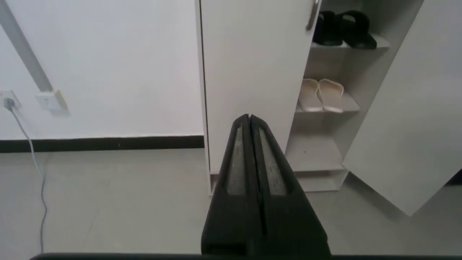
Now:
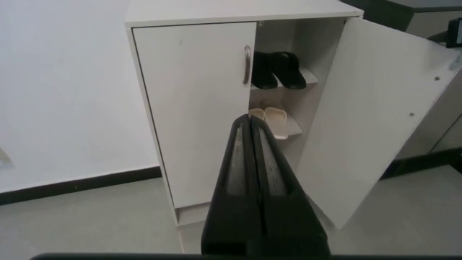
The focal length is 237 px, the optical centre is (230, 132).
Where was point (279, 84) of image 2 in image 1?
[344, 44]
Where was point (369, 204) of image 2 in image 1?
[430, 208]
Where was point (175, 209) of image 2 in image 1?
[210, 178]
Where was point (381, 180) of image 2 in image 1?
[447, 185]
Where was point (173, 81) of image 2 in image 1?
[233, 15]
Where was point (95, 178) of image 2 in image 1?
[138, 139]
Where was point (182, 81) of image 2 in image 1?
[242, 16]
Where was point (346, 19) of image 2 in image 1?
out of view
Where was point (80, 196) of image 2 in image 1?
[122, 155]
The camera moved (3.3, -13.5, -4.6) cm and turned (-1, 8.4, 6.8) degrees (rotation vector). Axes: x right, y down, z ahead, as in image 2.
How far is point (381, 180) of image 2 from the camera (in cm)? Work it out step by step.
Same point in image 1: (447, 185)
Lens distortion: small
With the camera's turn undone = (447, 185) rotated by (1, -8.4, -6.8) degrees = (394, 154)
Parallax in y = 154 - 180 = -26 px
Pixels from centre = 154 - 132 = 22 px
Depth = (focal length · move down - pixels from centre · move ahead) / parallax = (237 · (-13.5) - 22 · (-4.6)) / (-26) = (-3199.5 - (-101.2)) / (-26) = -3098.3 / (-26) = 119.2 cm
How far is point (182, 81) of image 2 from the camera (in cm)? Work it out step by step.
Same point in image 1: (242, 16)
Lens distortion: small
With the camera's turn undone = (242, 16) rotated by (1, -8.4, -6.8) degrees = (193, 11)
Parallax in y = 11 - 81 = -70 px
Pixels from centre = 11 - 132 = -121 px
Depth = (focal length · move down - pixels from centre · move ahead) / parallax = (237 · (-13.5) - (-121) · (-4.6)) / (-70) = (-3199.5 - 556.6) / (-70) = -3756.1 / (-70) = 53.7 cm
